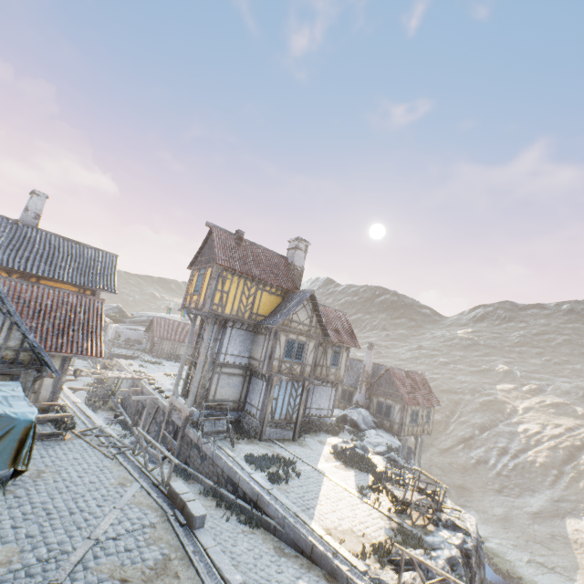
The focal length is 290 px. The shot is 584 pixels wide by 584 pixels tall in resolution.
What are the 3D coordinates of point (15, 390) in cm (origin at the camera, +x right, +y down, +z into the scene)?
(-805, 286, 852)

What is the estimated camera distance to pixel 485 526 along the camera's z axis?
3253 cm

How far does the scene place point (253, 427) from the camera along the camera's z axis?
725 inches

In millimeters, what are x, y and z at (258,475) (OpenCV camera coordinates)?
(-1522, 8402, 13344)

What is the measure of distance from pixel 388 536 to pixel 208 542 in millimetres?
6720

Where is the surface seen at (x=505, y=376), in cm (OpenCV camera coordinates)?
(5185, 2054, 7106)

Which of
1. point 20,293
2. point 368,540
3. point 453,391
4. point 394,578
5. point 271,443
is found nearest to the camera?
point 394,578

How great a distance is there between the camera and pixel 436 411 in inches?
2205

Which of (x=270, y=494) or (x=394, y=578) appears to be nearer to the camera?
(x=394, y=578)

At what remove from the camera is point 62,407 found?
13750 mm

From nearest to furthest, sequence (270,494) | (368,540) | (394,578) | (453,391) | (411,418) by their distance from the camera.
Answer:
(394,578) → (368,540) → (270,494) → (411,418) → (453,391)

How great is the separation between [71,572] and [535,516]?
46.6 metres

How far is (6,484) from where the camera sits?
29.3 ft

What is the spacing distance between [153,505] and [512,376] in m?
85.1

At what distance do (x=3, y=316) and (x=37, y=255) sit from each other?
1151cm

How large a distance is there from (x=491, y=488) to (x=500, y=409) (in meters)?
22.4

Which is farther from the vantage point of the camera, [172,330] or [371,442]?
[172,330]

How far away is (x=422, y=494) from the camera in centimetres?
1215

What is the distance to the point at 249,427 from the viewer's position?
18.7 metres

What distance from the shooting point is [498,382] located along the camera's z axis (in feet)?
226

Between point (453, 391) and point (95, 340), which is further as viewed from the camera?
point (453, 391)

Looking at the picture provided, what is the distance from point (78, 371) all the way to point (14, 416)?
32.2 ft

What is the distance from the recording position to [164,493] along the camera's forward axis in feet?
33.7
